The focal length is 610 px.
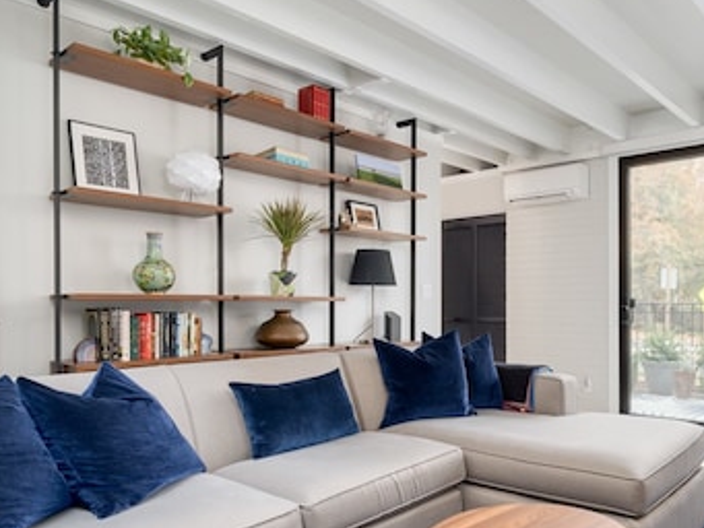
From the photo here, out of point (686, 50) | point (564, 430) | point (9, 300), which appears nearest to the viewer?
point (564, 430)

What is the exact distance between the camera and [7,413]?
1.86 m

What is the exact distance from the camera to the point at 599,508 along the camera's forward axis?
84.1 inches

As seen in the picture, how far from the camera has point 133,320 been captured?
3163 mm

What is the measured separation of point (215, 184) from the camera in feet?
11.2

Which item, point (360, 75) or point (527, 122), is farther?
point (527, 122)

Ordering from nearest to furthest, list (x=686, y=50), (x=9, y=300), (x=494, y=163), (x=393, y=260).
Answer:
1. (x=9, y=300)
2. (x=686, y=50)
3. (x=393, y=260)
4. (x=494, y=163)

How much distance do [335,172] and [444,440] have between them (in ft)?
7.20

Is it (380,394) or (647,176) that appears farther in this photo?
(647,176)

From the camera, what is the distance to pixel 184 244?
3609 mm

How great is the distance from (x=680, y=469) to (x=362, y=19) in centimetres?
281

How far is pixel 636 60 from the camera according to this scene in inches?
136

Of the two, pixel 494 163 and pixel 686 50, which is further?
pixel 494 163

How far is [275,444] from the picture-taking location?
8.32ft

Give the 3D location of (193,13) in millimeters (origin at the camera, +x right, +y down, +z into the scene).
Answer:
(-761, -1254, 3266)

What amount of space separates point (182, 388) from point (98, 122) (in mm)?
1552

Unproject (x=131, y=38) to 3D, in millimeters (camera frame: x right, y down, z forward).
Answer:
(-1012, -1071, 3149)

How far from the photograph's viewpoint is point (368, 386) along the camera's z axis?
10.2 feet

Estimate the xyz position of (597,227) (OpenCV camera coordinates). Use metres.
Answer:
(2.23, -0.33, 5.18)

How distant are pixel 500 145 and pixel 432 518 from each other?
3818 millimetres

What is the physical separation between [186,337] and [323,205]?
1.37 metres

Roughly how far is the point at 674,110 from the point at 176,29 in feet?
10.8

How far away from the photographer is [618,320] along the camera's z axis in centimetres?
505
